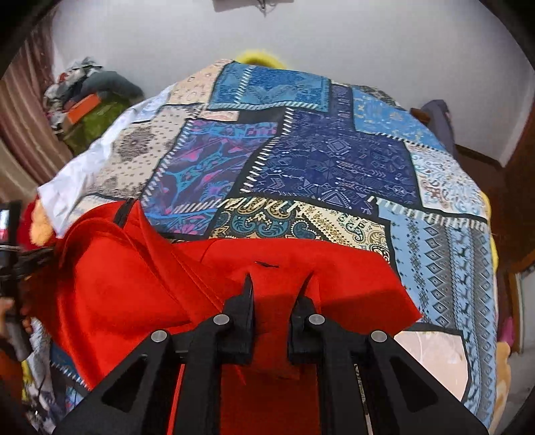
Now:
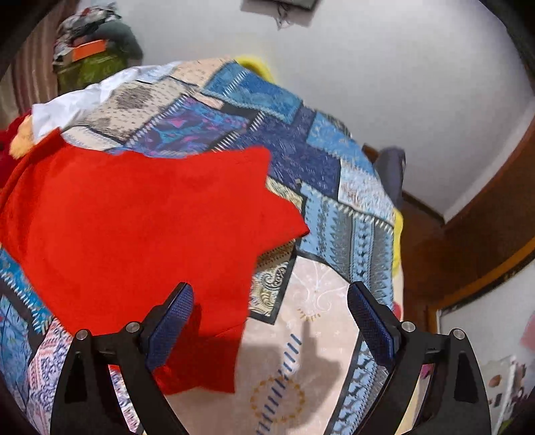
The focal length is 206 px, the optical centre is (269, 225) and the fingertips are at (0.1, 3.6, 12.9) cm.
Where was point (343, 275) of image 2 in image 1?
[448, 328]
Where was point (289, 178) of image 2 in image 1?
[359, 199]
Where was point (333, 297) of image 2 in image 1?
[444, 367]
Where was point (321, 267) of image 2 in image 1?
[427, 336]
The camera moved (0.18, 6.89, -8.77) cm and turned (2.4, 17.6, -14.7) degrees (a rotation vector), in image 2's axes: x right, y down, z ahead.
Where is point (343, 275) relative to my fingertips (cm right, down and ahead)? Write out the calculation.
In image 1: (448, 328)
Lens distortion: too large to triangulate
Depth by eye: about 23.3 cm
Right of the camera: about 8.9 cm
Down from the camera: about 6.1 cm
Offset = (right, down, depth) - fingertips = (8.9, 6.1, 23.3) - (0.1, 3.6, 12.9) = (8.8, 2.5, 10.4) cm
Is that point where the fingertips would close? no
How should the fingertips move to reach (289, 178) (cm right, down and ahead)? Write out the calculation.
In image 1: (359, 199)
Lens distortion: small
With the camera's turn undone = (359, 199) rotated by (-2.4, -17.6, 14.7) degrees = (293, 223)
Disparity in y = 223 - 178 = 45 px
Pixels from centre = 223 - 225 = -2 px
Depth = (focal length * move down - pixels from centre * move ahead) / disparity = (206 * 6.89 - (-2) * (-8.77)) / 45 = (1419.34 - 17.54) / 45 = 1401.8 / 45 = 31.2 cm
Right of the camera: about 3.1 cm
Down from the camera: about -7.3 cm
Offset = (right, down, depth) - fingertips = (3.1, -7.3, 31.2) - (0.1, 3.6, 12.9) = (3.0, -10.9, 18.3) cm
Is that point where the fingertips would close? no
